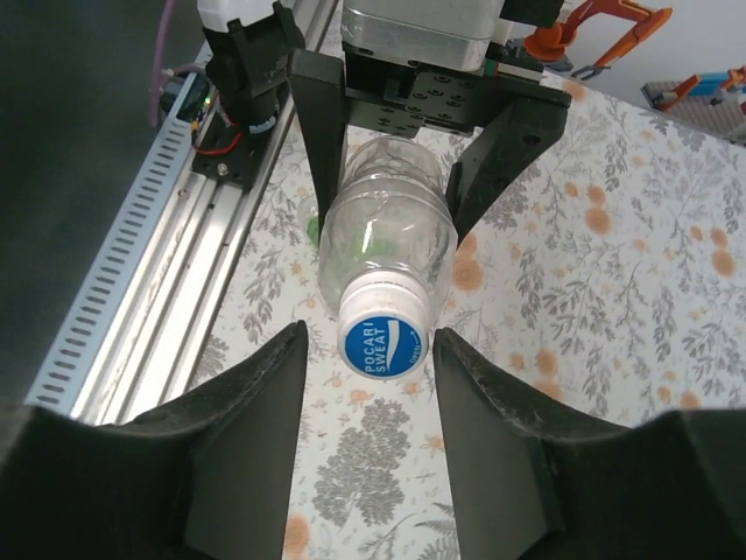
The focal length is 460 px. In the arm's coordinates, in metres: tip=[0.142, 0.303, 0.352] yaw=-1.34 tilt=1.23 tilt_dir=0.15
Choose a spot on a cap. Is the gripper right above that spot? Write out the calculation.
Cap: pixel (385, 308)
Going straight down, the gripper lands at: (369, 337)
Gap right in the image ≈ 0.003 m
Gap up in the image ≈ 0.007 m
Image right, in the arm's axes = (cos(yaw), sin(yaw)) = (cos(-1.34), sin(-1.34)) = (0.229, -0.973)
Image up, in the arm's axes = (-sin(yaw), cos(yaw)) = (0.973, 0.229)
Move = gap right × image right + gap up × image up = 0.003 × (0.229, -0.973) + 0.007 × (0.973, 0.229) = (0.007, -0.001) m
New position = tip + move = (0.142, 0.303) + (0.007, -0.001) = (0.149, 0.302) m
Length of the move = √(0.007² + (-0.001)²) = 0.007 m
Lined up (within 0.02 m)? 0.007 < 0.02, so yes
